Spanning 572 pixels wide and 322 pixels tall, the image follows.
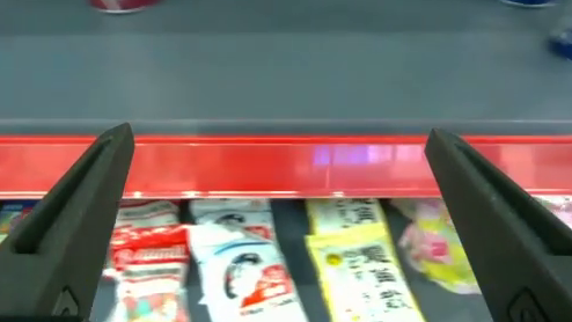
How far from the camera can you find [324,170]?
0.754 ft

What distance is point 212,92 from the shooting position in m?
0.243

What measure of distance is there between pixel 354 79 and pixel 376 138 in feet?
0.186

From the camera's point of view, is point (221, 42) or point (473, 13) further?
point (473, 13)

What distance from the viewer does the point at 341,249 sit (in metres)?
0.591

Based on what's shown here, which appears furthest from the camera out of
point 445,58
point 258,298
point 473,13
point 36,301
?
point 258,298

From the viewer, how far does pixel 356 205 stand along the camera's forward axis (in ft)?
2.117

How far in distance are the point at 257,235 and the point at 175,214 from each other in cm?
14.3

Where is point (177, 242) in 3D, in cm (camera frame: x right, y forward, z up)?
(-16.1, 56.2, -12.2)

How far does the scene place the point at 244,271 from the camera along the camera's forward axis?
0.521 metres

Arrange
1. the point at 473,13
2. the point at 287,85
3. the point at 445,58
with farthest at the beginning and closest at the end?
1. the point at 473,13
2. the point at 445,58
3. the point at 287,85

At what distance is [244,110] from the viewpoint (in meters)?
0.232

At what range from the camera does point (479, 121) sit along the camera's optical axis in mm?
236

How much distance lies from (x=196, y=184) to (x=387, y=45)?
183 mm

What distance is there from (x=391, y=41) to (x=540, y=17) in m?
0.147

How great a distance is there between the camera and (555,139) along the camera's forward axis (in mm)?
238

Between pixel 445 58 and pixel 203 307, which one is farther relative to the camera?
pixel 203 307

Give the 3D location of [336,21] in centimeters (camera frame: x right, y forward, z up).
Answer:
(4.3, 32.9, 11.8)

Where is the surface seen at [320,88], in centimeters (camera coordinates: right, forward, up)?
(2.2, 25.2, 4.7)

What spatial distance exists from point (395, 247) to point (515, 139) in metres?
0.418

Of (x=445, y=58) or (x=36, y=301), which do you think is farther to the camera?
(x=445, y=58)

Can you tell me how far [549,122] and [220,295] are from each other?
423mm

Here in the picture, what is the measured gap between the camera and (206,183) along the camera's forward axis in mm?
228
